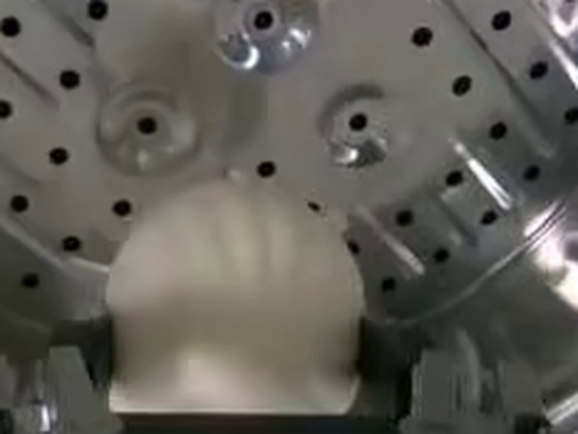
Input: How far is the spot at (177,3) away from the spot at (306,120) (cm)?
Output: around 6.0 cm
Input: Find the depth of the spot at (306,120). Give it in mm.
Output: around 275 mm
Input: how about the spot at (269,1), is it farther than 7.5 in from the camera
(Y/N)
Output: Y
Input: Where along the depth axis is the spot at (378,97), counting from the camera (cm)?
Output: around 27.6 cm
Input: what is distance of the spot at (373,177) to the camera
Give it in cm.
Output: around 29.2 cm
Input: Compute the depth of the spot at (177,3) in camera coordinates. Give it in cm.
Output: around 24.5 cm
